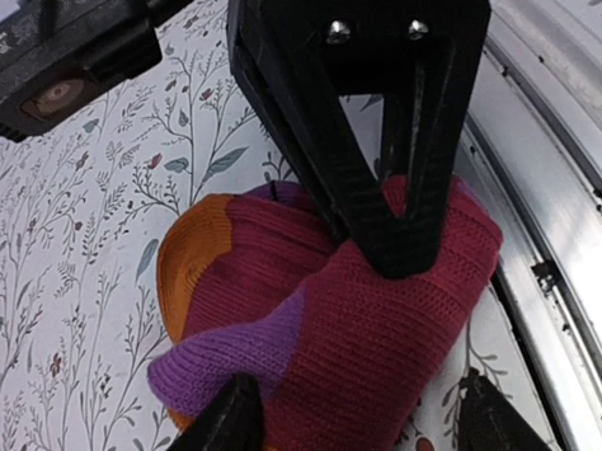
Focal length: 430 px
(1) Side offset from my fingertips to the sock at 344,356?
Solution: 0.003 metres left.
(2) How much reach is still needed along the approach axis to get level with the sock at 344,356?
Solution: 0.007 metres.
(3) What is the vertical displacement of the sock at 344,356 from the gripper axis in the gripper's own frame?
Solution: 0.008 metres up.
